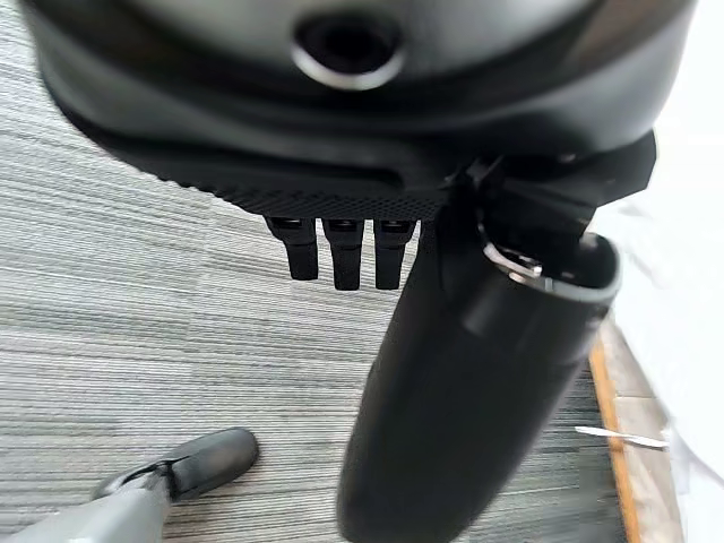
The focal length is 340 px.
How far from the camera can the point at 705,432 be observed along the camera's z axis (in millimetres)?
301

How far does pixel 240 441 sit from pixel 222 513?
0.096 meters

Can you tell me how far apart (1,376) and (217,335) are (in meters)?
0.252

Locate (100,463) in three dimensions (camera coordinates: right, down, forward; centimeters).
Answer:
(-35.4, 22.7, 43.5)

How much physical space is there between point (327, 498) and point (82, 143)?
0.656 m

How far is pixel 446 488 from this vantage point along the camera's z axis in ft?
0.251

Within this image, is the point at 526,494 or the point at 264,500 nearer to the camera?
the point at 264,500

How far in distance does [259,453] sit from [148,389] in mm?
178

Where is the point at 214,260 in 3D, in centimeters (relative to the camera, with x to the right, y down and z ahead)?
(-26.1, -3.8, 54.6)

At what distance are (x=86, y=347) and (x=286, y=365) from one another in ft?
0.869

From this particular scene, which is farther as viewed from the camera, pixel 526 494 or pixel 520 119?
pixel 526 494

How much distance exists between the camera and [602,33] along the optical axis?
0.040 m

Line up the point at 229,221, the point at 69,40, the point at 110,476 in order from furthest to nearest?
1. the point at 229,221
2. the point at 110,476
3. the point at 69,40

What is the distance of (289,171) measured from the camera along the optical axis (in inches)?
2.31

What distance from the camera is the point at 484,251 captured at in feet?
0.187

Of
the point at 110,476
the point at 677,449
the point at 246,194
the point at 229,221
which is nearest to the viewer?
the point at 246,194

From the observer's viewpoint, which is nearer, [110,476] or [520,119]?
[520,119]

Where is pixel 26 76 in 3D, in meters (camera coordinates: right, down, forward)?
(-0.542, -0.321, 0.514)

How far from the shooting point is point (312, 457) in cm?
52.8

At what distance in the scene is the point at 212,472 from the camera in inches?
17.92

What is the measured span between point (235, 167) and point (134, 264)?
0.557 meters

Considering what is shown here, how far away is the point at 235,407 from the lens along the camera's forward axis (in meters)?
0.507

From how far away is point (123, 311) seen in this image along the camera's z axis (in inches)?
19.14
